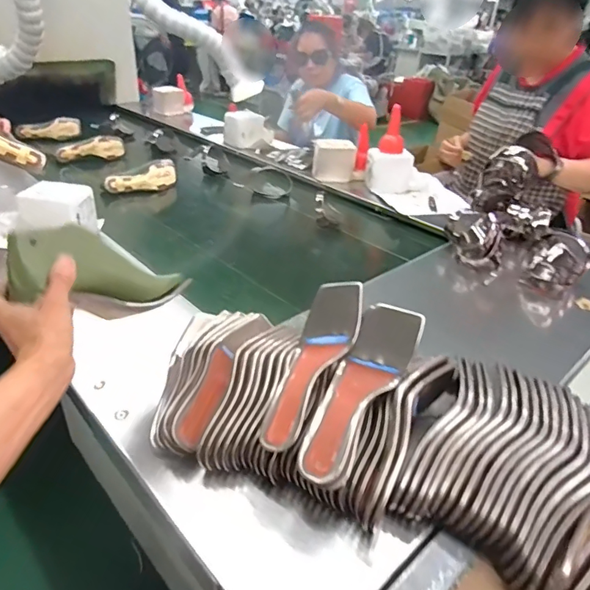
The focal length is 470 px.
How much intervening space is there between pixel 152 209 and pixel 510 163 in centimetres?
100.5

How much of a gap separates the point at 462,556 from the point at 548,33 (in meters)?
1.317

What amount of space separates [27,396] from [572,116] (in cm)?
136.7

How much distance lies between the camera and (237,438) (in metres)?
0.543

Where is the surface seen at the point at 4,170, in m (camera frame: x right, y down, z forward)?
(-1.035, -0.445, 1.671)

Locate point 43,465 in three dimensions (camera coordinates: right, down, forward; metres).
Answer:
(-0.709, 0.479, 1.321)

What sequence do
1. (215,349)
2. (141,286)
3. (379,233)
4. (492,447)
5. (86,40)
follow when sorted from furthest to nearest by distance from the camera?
1. (86,40)
2. (379,233)
3. (215,349)
4. (141,286)
5. (492,447)

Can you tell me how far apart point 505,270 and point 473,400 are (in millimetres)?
667

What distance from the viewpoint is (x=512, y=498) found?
1.583ft

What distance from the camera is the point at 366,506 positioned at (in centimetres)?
48.5

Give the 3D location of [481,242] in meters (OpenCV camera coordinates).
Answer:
(0.398, -0.111, 1.000)

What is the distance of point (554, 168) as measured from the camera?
42.32 inches

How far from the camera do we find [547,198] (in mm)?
1384

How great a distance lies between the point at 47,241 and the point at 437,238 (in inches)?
38.31

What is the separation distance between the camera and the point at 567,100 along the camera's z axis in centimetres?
122.3

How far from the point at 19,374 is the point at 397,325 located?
54.6 centimetres

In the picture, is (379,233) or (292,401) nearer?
(292,401)

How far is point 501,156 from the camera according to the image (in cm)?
106.5

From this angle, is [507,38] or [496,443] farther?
[507,38]

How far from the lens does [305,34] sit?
180.9 cm

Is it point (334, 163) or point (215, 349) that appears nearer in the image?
point (215, 349)

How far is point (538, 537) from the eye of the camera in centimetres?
44.6

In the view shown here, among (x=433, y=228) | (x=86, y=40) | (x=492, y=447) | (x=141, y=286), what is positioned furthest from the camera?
(x=86, y=40)
